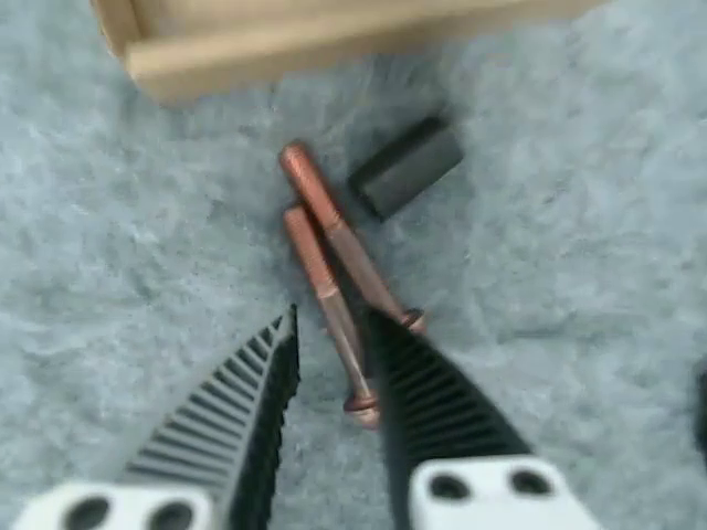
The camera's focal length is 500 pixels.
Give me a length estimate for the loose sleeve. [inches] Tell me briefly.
1.3 inches or so.
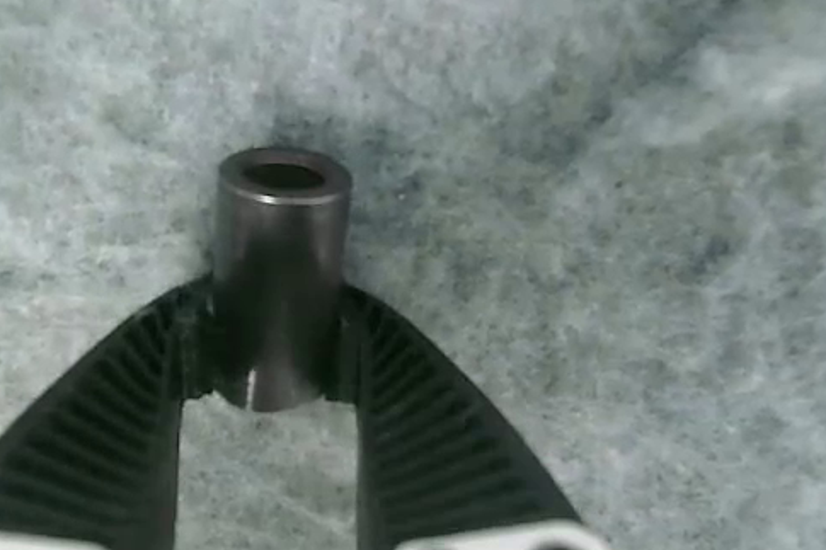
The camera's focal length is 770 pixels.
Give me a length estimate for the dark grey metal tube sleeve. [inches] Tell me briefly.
1.5 inches or so.
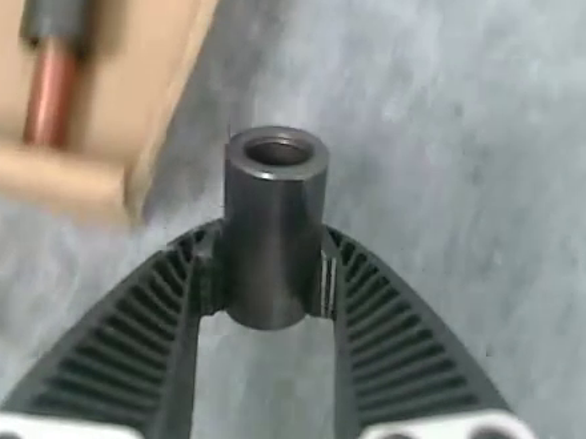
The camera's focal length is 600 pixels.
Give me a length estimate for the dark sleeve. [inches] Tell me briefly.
1.5 inches or so.
